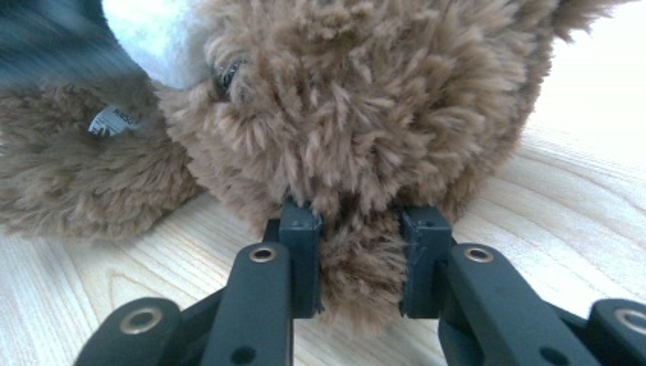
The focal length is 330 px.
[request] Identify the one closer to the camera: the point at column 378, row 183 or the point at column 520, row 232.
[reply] point at column 378, row 183
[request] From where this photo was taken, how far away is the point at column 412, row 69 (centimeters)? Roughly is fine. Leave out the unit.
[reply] 7
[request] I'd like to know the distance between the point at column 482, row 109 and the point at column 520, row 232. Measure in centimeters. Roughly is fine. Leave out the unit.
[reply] 6
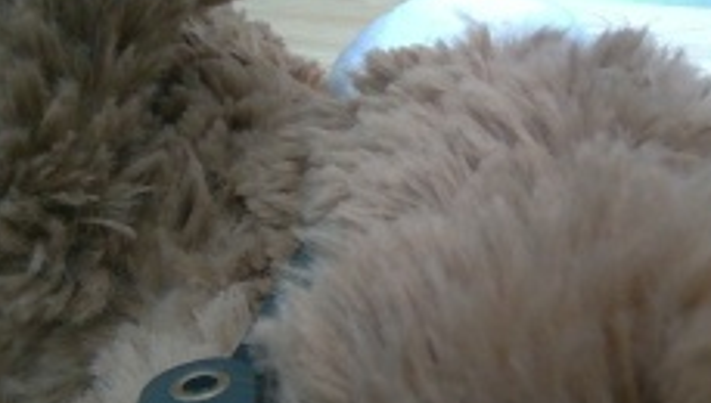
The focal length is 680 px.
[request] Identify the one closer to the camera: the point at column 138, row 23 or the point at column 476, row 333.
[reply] point at column 476, row 333
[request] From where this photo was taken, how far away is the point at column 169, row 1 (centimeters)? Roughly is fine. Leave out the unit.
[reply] 11
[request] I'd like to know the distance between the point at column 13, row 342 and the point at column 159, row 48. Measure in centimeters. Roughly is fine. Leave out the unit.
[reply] 5
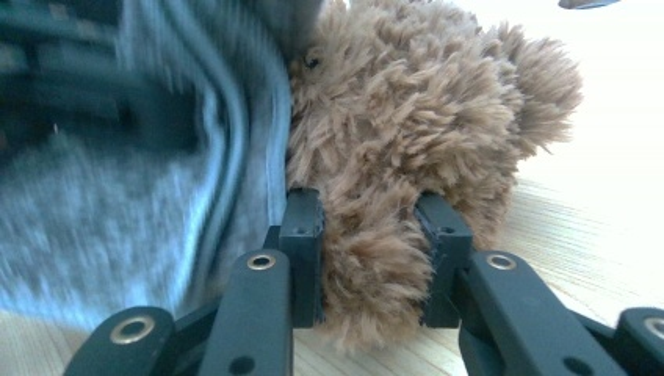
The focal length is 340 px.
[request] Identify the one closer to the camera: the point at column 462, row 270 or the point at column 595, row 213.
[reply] point at column 462, row 270
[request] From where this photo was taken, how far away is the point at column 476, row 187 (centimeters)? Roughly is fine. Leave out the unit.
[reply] 10
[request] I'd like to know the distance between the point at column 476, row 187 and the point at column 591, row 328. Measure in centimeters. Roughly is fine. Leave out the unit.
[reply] 4
